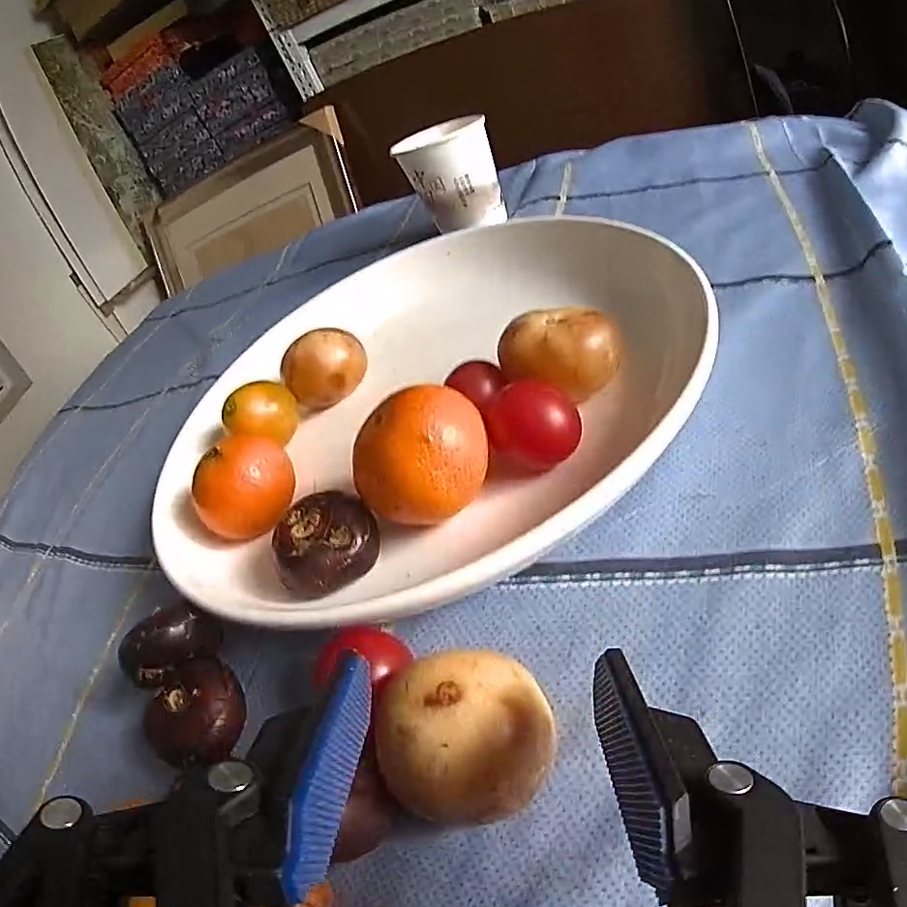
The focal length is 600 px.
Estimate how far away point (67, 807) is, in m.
0.063
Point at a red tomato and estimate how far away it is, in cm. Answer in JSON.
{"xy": [385, 650], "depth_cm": 16.3}
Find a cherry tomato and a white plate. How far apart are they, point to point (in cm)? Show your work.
Cherry tomato: pixel (530, 424), depth ≈ 19.0 cm
White plate: pixel (434, 306), depth ≈ 31.9 cm
Difference in the image plane ≈ 9.7 cm
Depth difference = 31.9 - 19.0 = 12.9 cm
Straight-line distance = sqrt(difference in the image plane^2 + depth difference^2) = sqrt(9.7^2 + 12.9^2) = 16.1 cm
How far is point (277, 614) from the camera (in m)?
0.163
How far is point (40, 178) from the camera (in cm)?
102.2
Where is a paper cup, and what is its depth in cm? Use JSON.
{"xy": [450, 166], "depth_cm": 36.4}
